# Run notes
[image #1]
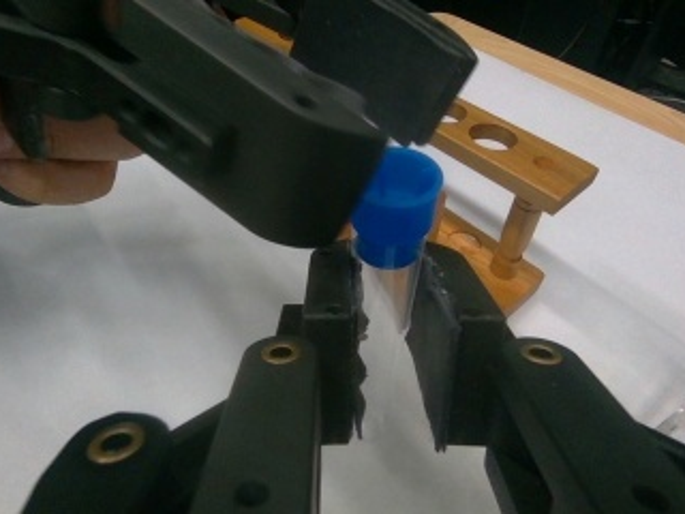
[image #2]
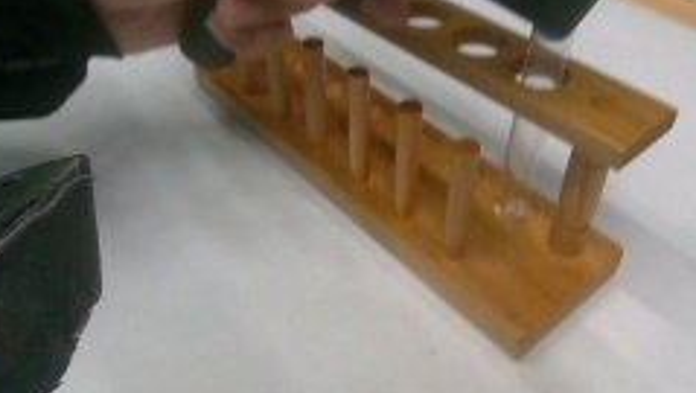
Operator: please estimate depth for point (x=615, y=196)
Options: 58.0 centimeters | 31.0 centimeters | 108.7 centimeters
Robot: 31.0 centimeters
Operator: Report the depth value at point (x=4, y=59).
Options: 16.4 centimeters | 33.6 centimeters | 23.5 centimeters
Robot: 23.5 centimeters
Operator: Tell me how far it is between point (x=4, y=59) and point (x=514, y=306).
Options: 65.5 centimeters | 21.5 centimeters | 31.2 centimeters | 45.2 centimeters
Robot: 21.5 centimeters
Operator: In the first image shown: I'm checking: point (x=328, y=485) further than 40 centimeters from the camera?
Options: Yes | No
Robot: No
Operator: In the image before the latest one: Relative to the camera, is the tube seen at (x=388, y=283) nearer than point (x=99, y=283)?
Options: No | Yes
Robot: Yes
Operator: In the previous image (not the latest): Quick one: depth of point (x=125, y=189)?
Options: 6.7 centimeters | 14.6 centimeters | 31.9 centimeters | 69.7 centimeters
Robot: 31.9 centimeters
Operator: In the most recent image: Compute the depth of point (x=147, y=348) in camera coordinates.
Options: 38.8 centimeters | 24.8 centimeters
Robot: 24.8 centimeters
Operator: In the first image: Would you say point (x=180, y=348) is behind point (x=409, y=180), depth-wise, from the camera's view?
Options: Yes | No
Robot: Yes
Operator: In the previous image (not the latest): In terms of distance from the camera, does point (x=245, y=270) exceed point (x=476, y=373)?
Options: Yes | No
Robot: Yes
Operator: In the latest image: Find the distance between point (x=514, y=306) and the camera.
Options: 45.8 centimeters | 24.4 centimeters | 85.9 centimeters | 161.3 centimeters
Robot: 24.4 centimeters
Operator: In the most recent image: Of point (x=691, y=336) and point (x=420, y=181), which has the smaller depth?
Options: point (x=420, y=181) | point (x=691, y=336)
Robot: point (x=691, y=336)
